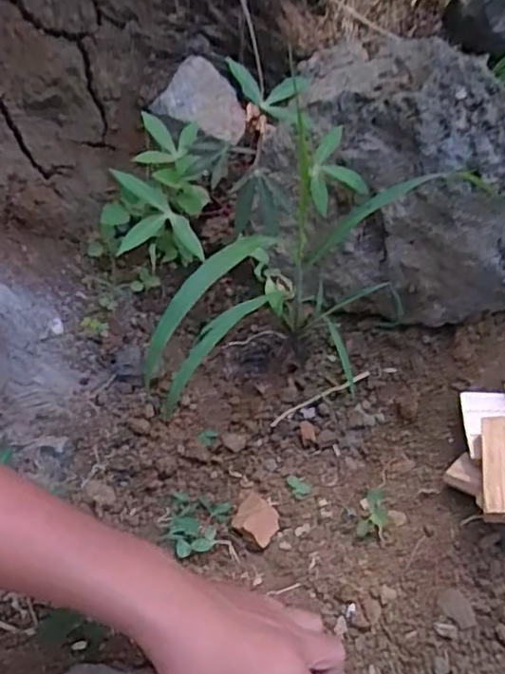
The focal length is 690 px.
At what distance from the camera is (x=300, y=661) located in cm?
40.7

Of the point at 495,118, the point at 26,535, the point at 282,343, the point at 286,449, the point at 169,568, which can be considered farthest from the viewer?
the point at 282,343

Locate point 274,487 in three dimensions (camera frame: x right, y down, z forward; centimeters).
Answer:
(1.9, 12.8, 58.1)

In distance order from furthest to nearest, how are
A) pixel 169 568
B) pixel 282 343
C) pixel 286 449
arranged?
1. pixel 282 343
2. pixel 286 449
3. pixel 169 568

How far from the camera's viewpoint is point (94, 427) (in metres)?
0.605

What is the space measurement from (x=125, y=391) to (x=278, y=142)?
0.265 metres

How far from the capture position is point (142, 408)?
24.16 inches

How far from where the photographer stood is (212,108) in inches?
29.54

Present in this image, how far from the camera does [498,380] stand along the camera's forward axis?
1.955 ft

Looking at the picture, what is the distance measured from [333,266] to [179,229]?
0.514ft

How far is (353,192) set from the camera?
0.590 m

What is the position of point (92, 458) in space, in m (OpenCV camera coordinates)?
(-0.136, 0.104, 0.591)

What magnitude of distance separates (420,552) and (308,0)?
67.0 centimetres

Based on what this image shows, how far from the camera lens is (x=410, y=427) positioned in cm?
60.5

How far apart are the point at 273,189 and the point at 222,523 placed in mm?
312

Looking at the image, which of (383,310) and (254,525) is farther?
(383,310)

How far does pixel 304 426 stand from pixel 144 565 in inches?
10.34

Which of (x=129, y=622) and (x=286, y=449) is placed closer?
(x=129, y=622)

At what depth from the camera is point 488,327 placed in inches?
23.62

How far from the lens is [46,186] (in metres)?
0.686

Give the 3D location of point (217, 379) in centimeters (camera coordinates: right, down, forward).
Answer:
(-3.3, 4.1, 66.6)

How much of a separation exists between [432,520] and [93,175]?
0.472 meters

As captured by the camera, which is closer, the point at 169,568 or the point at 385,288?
the point at 169,568
